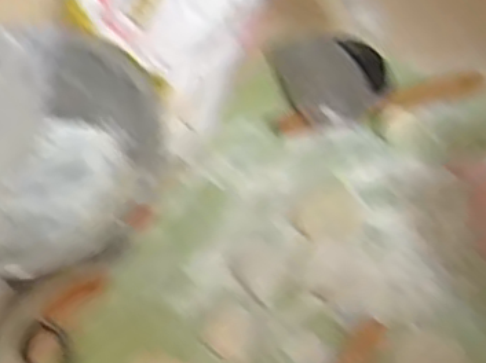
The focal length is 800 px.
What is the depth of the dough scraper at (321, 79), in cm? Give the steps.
Opposite edges: (273, 74), (389, 74)
Actual span ~ 13.2 cm
Span in the image = 389 - 273 = 116 px
Depth = focal length * actual span / span in the image = 800 * 13.2 / 116 = 91.0 cm
